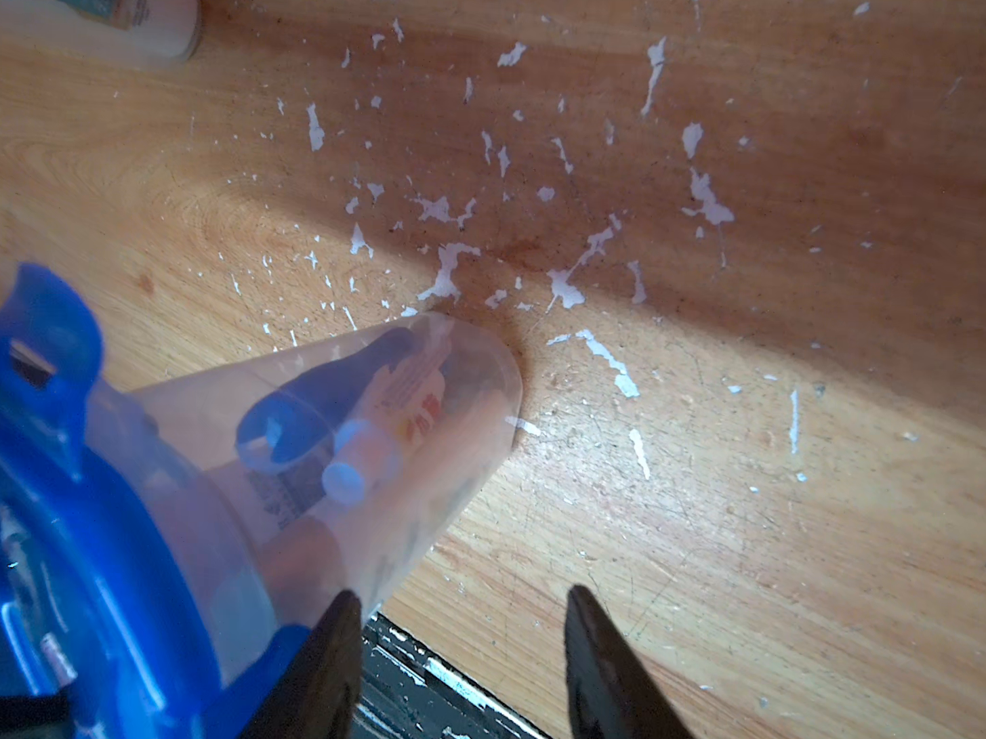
L/R offset to the blue lid at <165, 704> from the tips?
Answer: Left 4.9 cm
i need the depth for the blue lid at <165, 704>
Answer: About 7.3 cm
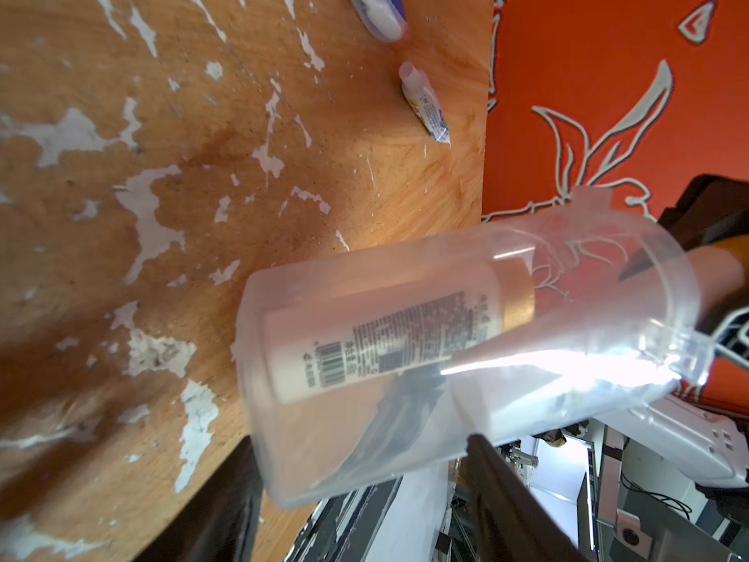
L/R offset to the small tube at <418, 92> from the tips?
Answer: Right 3.8 cm
i need the depth for the small tube at <418, 92>
Answer: About 22.6 cm
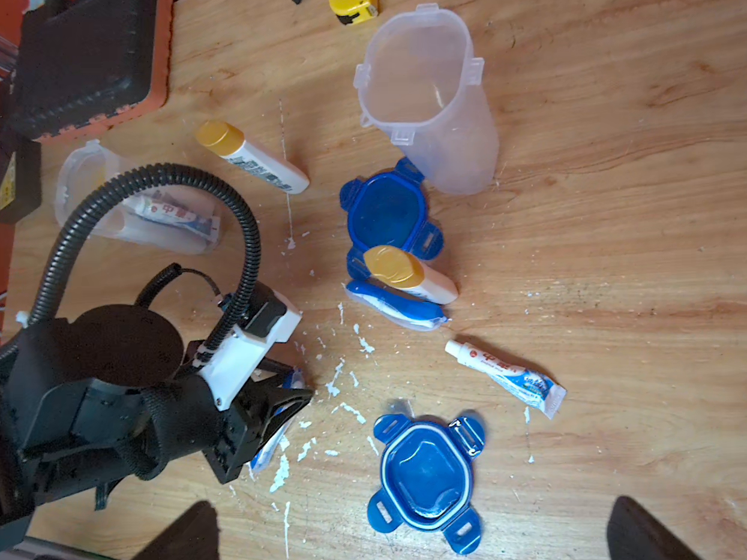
L/R offset to the blue lid at <425, 463> from the tips?
Answer: Right 0.7 cm
i need the depth for the blue lid at <425, 463>
Answer: About 36.5 cm
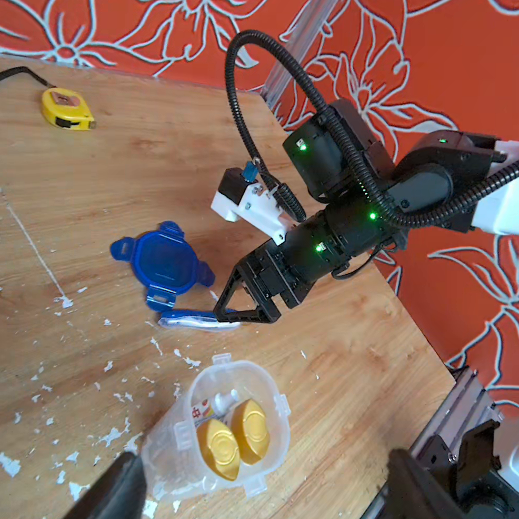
L/R offset to the blue lid at <159, 254> from the tips?
Answer: Left 13.4 cm
i need the depth for the blue lid at <159, 254>
Answer: About 44.9 cm
